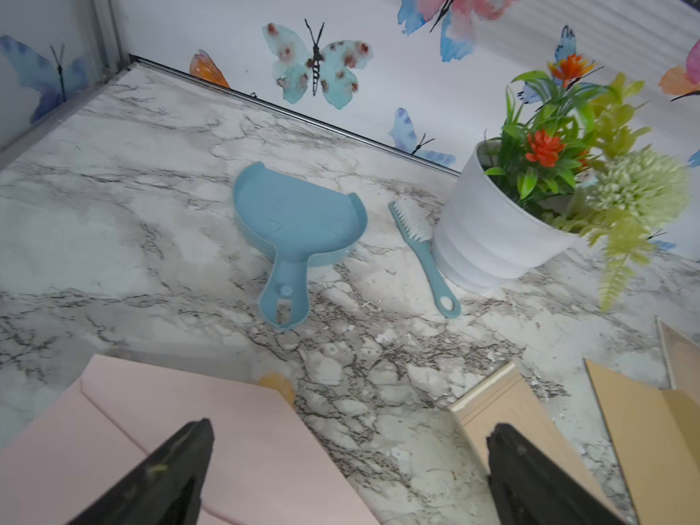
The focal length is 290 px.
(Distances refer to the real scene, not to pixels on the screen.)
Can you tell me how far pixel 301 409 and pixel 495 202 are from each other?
8.73 inches

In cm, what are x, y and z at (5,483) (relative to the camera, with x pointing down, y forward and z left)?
(10.7, 14.7, 17.8)

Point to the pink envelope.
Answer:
(240, 423)

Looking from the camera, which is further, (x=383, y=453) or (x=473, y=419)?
(x=473, y=419)

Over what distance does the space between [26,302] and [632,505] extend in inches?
19.52

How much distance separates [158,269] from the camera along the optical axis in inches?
9.41

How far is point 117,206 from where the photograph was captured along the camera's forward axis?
10.27 inches

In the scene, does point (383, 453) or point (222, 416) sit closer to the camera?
point (222, 416)

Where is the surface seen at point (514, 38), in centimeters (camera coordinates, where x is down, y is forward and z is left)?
(-28.1, 40.2, -21.9)

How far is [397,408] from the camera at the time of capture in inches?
9.27

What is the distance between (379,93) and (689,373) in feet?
1.80

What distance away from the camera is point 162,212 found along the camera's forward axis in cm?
27.2

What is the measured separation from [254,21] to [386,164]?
250 millimetres

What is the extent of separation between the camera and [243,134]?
381 millimetres

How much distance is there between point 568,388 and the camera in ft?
1.00

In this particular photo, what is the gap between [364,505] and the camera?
0.18 metres

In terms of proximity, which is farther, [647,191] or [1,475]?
[647,191]

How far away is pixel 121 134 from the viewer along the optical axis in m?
0.31
